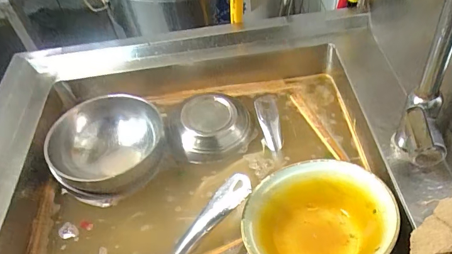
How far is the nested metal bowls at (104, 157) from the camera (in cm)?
58.5
